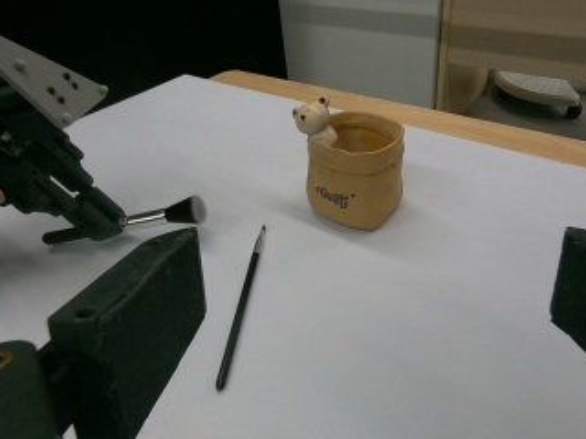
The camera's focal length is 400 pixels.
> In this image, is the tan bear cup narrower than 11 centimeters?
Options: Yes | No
Yes
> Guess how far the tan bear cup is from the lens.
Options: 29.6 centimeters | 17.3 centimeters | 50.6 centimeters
29.6 centimeters
